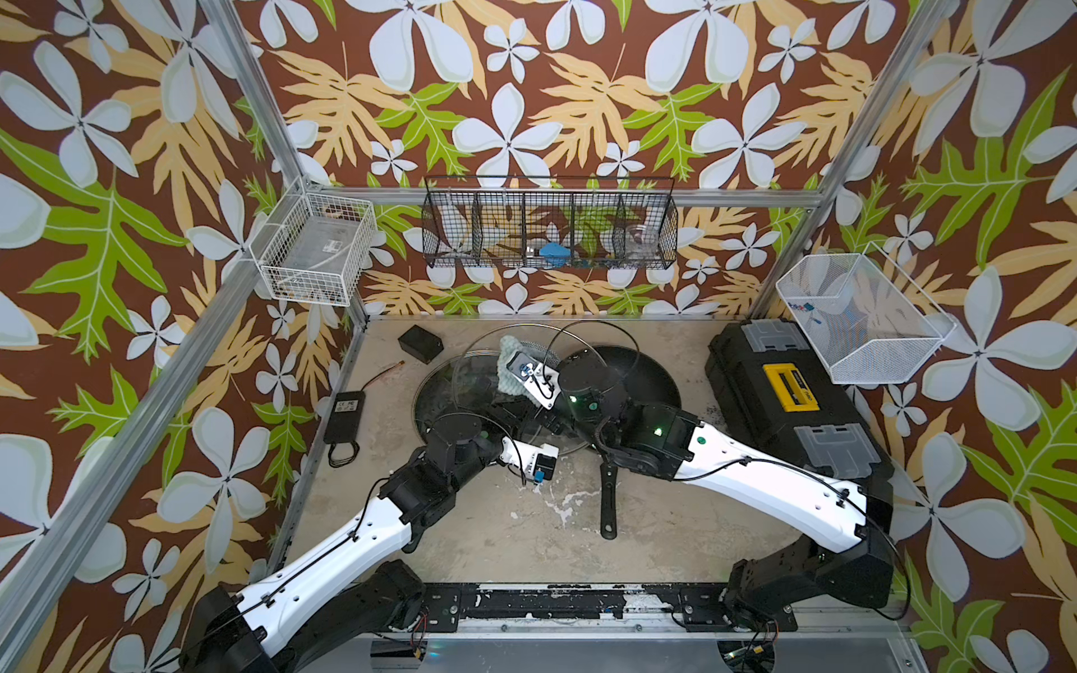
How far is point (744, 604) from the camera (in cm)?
64.3
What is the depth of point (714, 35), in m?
0.726
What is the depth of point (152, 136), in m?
0.585
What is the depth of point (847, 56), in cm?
76.1
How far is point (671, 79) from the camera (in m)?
0.780
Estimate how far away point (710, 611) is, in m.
0.754
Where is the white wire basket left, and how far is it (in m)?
(315, 248), 0.871 m
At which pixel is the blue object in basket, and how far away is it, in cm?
(556, 253), 95.2 cm
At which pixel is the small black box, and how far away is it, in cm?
(416, 341), 114.6 cm
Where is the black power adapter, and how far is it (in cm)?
(345, 418), 100.1 cm
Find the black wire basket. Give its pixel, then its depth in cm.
(576, 224), 99.6 cm
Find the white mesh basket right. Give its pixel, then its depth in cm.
(868, 322), 83.2 cm
